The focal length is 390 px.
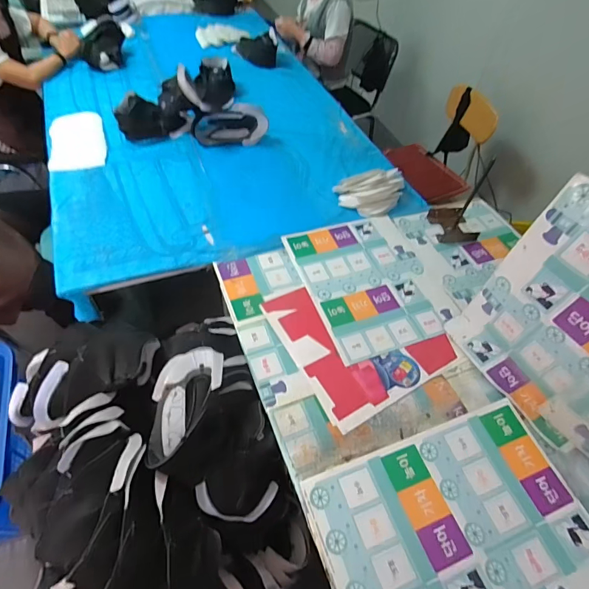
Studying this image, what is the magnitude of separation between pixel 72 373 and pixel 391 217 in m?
1.043

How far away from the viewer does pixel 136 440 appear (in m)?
0.864

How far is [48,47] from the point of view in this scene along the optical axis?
1.993 meters

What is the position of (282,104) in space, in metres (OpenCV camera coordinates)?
(-0.056, -0.859, 1.754)

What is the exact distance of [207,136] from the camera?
4.904 feet

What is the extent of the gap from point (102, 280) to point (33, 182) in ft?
4.282

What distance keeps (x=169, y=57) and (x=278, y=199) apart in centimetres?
124.1

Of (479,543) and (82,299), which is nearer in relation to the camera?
(479,543)

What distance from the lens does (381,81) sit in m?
2.501

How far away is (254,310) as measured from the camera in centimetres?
104.7

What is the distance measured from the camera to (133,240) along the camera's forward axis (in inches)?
46.20

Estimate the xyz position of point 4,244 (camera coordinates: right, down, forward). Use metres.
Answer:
(-1.002, -0.173, 1.339)

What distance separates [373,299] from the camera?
109.5cm

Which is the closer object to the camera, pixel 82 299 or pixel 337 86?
pixel 82 299

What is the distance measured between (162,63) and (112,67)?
0.822ft

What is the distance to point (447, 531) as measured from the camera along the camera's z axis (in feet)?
2.473

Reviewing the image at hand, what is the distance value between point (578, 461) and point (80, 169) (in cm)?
167.7

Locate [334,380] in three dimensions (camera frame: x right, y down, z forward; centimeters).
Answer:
(9.8, 20.8, 94.0)

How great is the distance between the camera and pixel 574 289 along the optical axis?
76.3cm

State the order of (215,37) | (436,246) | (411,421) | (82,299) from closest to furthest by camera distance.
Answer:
1. (411,421)
2. (82,299)
3. (436,246)
4. (215,37)

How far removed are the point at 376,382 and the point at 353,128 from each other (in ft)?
3.798

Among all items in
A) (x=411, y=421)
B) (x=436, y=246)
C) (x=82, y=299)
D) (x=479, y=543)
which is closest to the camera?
(x=479, y=543)
